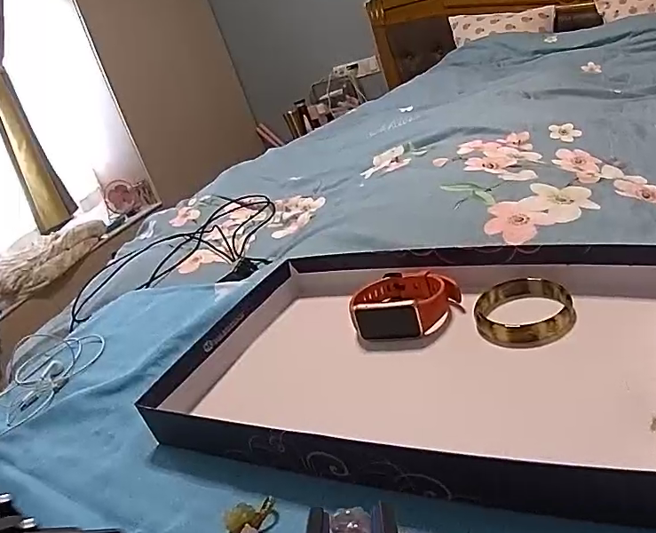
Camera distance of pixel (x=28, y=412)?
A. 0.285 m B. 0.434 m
B. 0.434 m
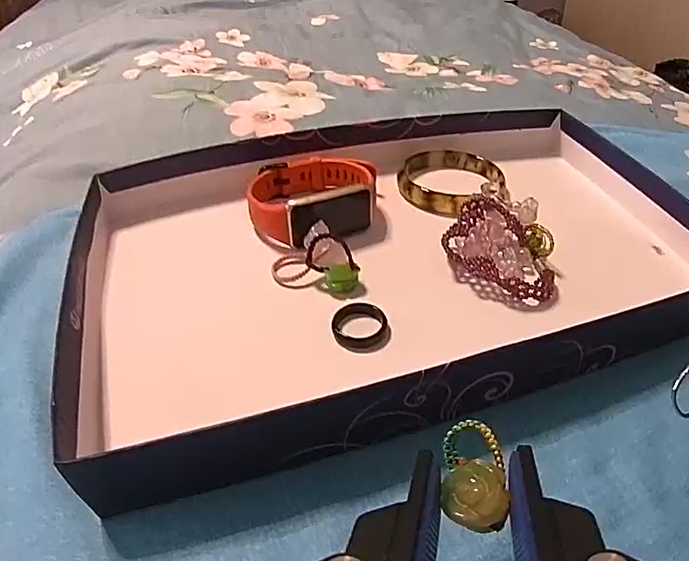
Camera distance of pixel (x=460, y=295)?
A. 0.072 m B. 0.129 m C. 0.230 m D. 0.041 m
C. 0.230 m
